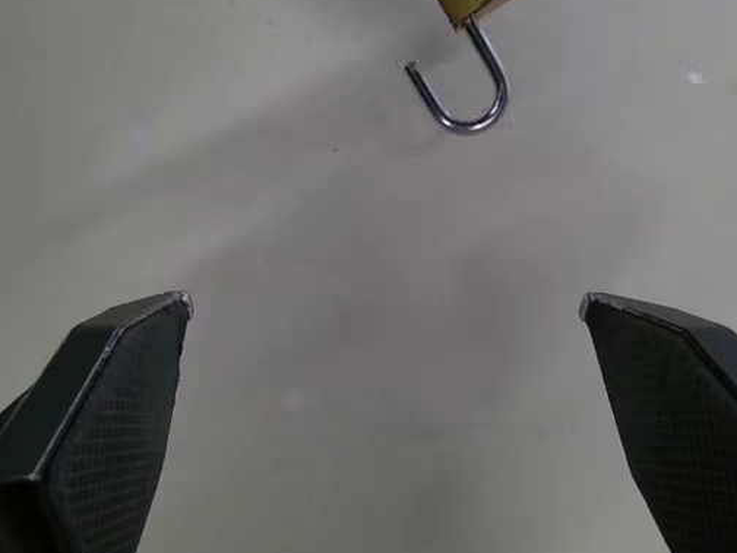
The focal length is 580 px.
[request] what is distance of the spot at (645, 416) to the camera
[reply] 8.5 cm
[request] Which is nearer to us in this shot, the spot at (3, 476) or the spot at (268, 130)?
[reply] The spot at (3, 476)
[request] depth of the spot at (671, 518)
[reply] 7.8 cm
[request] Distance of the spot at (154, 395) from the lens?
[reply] 8.1 cm
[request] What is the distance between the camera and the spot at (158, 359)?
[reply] 8.4 cm
